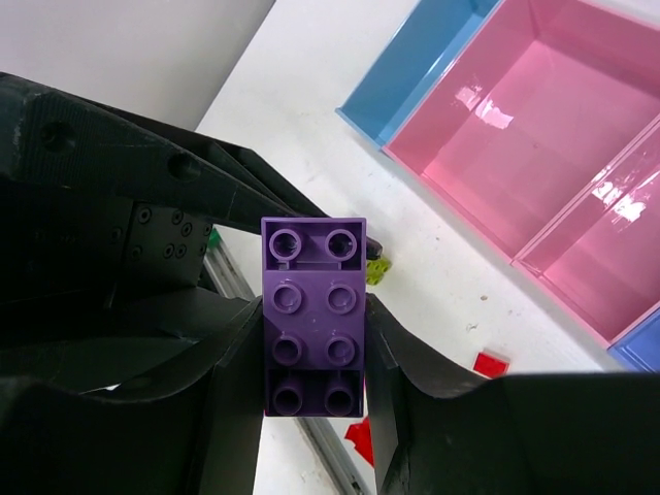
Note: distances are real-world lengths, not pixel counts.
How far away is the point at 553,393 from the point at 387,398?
0.162 ft

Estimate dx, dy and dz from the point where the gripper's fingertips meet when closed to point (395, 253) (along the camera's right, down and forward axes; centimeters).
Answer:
(7.0, -1.7, 26.6)

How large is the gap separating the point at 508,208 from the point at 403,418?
0.326 m

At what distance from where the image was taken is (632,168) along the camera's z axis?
0.270 meters

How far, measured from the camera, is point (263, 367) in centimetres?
12.2

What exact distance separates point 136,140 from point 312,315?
0.070m

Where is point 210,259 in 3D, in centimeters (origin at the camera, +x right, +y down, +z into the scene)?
(-17.6, 1.3, 59.4)

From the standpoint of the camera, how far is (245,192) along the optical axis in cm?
13.4

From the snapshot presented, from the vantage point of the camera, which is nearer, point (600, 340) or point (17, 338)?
point (17, 338)

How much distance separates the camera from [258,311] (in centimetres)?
12.3

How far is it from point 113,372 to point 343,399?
72 millimetres

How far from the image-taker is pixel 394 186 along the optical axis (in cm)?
42.8

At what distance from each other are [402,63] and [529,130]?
0.137 metres

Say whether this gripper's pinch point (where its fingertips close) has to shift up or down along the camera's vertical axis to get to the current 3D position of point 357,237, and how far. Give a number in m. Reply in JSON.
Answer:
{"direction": "up", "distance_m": 0.023}

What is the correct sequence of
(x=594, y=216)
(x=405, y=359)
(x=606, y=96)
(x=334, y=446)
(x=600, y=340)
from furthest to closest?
(x=334, y=446)
(x=606, y=96)
(x=594, y=216)
(x=600, y=340)
(x=405, y=359)

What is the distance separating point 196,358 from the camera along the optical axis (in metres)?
0.088

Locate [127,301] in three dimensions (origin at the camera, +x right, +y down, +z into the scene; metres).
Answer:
(-0.079, 0.020, 0.156)

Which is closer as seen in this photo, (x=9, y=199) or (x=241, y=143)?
(x=9, y=199)

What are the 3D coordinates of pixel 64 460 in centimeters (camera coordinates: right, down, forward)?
(-2.6, 2.0, 3.8)

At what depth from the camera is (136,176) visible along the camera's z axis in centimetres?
11.5

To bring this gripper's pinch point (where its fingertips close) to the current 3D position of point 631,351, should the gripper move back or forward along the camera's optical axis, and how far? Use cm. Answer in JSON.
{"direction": "forward", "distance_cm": 11.9}

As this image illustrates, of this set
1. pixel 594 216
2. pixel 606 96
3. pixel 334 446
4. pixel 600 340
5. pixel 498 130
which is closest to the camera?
pixel 600 340

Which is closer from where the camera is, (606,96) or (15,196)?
(15,196)

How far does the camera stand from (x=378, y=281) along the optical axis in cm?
41.8

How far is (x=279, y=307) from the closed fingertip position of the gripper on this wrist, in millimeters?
28

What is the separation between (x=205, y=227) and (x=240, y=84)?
0.511m

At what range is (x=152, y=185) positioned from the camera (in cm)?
11.8
